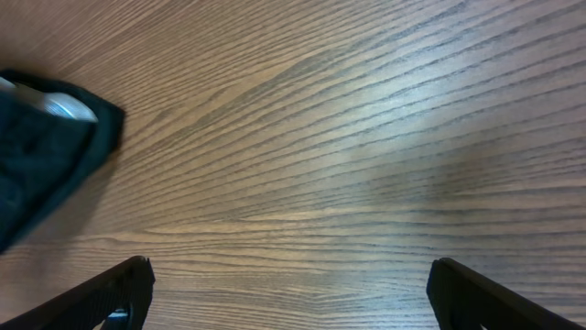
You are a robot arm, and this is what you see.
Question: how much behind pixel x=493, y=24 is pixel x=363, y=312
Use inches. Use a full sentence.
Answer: The depth of pixel x=363, y=312 minus the depth of pixel x=493, y=24 comes out to 2.4 inches.

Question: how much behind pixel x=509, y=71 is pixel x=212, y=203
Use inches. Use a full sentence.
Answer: The depth of pixel x=212, y=203 minus the depth of pixel x=509, y=71 comes out to 4.4 inches.

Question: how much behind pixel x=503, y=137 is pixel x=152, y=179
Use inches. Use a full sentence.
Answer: The depth of pixel x=152, y=179 minus the depth of pixel x=503, y=137 comes out to 5.4 inches.

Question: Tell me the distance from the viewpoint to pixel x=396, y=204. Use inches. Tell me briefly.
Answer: The distance from the camera to pixel x=396, y=204 is 8.6 inches.

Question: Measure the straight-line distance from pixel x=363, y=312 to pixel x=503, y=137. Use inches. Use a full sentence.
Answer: Measured in 3D, the distance from pixel x=363, y=312 to pixel x=503, y=137 is 6.5 inches.

